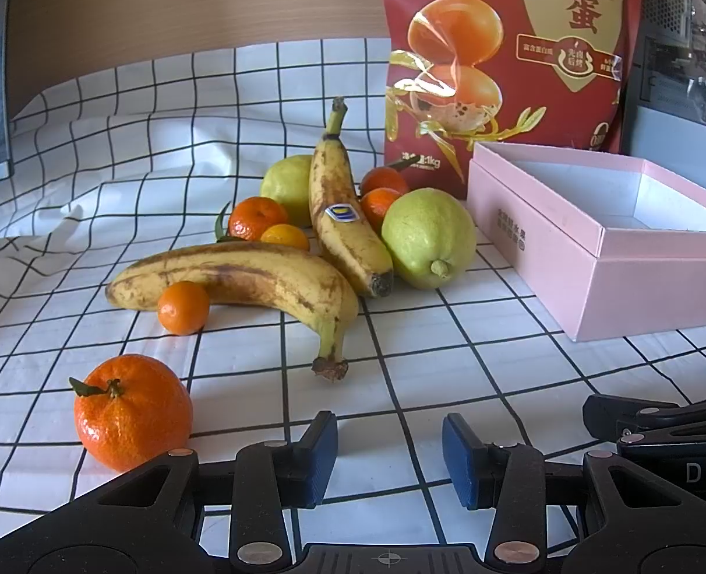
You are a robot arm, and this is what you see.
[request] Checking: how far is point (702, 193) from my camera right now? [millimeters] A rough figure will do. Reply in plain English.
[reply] About 280 mm from the camera.
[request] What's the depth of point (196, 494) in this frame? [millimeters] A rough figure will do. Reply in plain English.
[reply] Maybe 83 mm.
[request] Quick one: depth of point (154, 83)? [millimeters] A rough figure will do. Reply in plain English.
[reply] 418 mm from the camera.
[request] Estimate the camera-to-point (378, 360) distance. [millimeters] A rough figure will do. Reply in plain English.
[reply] It's about 211 mm away.
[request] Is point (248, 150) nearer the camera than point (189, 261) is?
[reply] no
